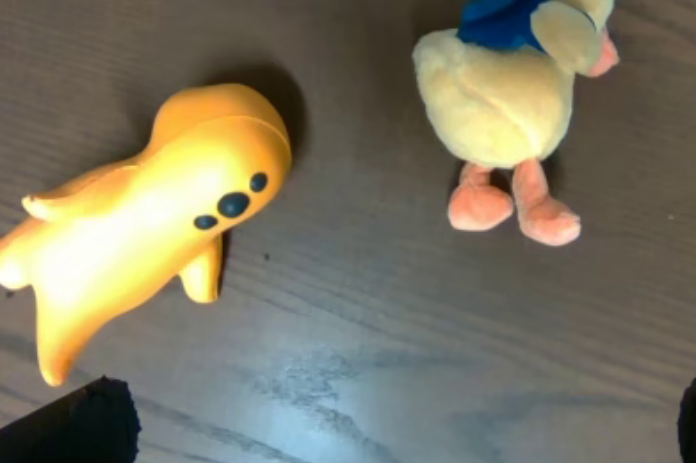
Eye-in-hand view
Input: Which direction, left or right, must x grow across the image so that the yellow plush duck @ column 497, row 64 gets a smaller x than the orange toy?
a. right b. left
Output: b. left
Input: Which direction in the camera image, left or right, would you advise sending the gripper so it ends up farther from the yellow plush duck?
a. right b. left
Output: b. left
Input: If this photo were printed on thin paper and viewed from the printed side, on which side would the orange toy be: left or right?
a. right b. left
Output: b. left
